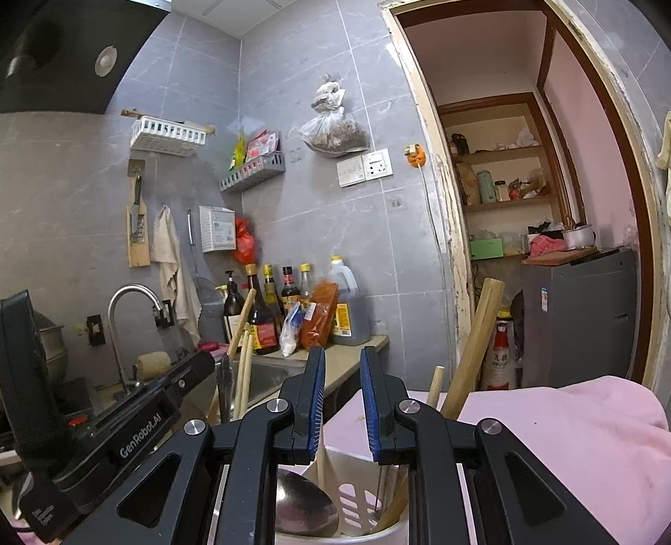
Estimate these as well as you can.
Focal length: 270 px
Depth-wise, of the spot at pixel column 216, row 462 and the spot at pixel column 396, row 312, the nearer is the spot at pixel column 216, row 462.
Comparing the spot at pixel column 362, row 204 and the spot at pixel column 504, row 466, the more distant object is the spot at pixel column 362, row 204.
The direct distance between the spot at pixel column 362, row 204 and the spot at pixel column 470, row 190 works out to one thousand three hundred thirty-six millimetres.
Measured from the camera, the spot at pixel column 470, row 190 is one thousand six hundred ninety-eight millimetres away.
Looking through the camera, the spot at pixel column 163, row 132 is about six hundred six millimetres away.
In this image, the depth of the spot at pixel column 461, row 140 is roughly one thousand six hundred eighty-four millimetres.
